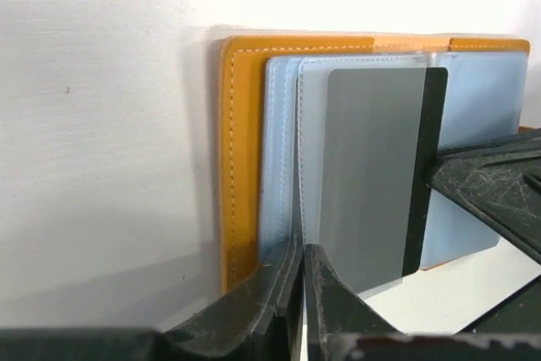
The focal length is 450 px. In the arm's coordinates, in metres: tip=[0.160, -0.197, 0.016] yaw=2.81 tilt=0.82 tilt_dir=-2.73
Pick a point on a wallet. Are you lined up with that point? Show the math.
Wallet: at (264, 206)
Where the gripper would land if lowered straight down: (286, 239)
Gap right in the image: about -0.013 m
Gap up in the image: about 0.018 m
Image right, in the arm's axes = (cos(yaw), sin(yaw)) = (cos(2.81), sin(2.81)) = (-0.946, 0.326)
Image up, in the arm's axes = (-sin(yaw), cos(yaw)) = (-0.326, -0.946)
Move = gap right * image right + gap up * image up = -0.013 * (-0.946, 0.326) + 0.018 * (-0.326, -0.946) = (0.006, -0.021) m
New position = tip + move = (0.160, -0.197) + (0.006, -0.021) = (0.166, -0.218) m
Length of the move = sqrt(0.006^2 + (-0.021)^2) = 0.022 m
Lined up (within 0.02 m)? 0.022 >= 0.02, so no
